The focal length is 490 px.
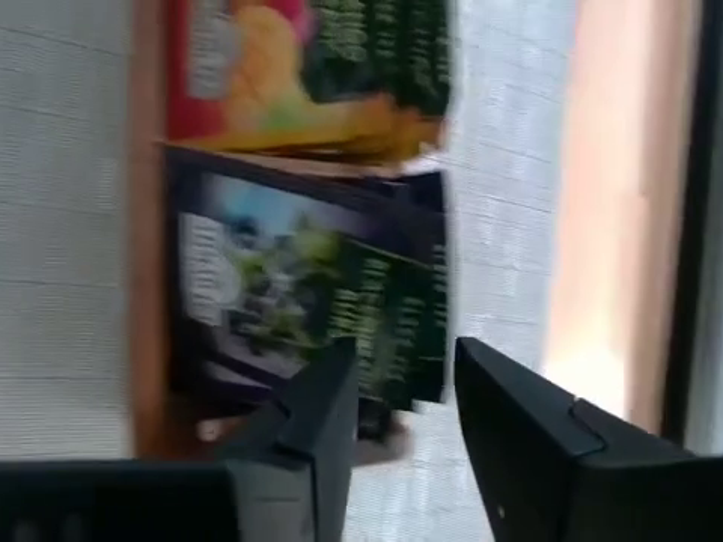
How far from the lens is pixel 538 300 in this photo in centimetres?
23.0

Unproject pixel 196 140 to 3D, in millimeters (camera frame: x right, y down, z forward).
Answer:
(-47, -37, 140)

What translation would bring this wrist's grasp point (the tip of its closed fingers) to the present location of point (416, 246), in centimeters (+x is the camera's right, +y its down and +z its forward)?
(0.3, -2.6, 2.7)

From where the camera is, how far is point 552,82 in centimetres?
23.4

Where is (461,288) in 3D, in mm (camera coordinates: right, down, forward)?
(44, 8, 214)

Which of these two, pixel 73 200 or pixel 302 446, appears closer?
pixel 302 446

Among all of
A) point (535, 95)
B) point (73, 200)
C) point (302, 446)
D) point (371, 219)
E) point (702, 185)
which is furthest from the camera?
point (702, 185)

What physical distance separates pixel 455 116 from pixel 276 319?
12.8 centimetres

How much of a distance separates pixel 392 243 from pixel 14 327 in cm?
12.2

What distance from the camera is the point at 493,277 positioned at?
221mm

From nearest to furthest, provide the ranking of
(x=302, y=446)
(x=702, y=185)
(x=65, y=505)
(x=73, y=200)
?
(x=65, y=505), (x=302, y=446), (x=73, y=200), (x=702, y=185)

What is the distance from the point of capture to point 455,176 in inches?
8.41

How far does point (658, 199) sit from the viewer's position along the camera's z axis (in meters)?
0.260

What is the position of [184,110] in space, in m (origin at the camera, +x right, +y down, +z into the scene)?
(-0.050, -0.046, 0.139)

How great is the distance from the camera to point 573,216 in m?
0.238

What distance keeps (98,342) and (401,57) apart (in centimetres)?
13.2

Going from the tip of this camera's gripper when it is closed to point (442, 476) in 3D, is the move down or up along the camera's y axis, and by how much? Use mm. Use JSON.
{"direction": "down", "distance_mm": 70}

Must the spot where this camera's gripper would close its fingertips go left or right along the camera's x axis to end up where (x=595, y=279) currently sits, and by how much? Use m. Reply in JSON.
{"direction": "right", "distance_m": 0.106}

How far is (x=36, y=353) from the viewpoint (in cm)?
15.7

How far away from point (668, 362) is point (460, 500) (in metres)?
0.142

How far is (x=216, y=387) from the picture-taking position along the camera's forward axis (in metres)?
0.142

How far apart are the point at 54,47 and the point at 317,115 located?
93 millimetres

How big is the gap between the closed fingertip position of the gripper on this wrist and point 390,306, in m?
0.029

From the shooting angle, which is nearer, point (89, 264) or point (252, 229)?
point (252, 229)

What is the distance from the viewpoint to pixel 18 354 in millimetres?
155

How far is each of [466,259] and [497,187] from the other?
0.122ft

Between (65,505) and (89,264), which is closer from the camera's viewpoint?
(65,505)
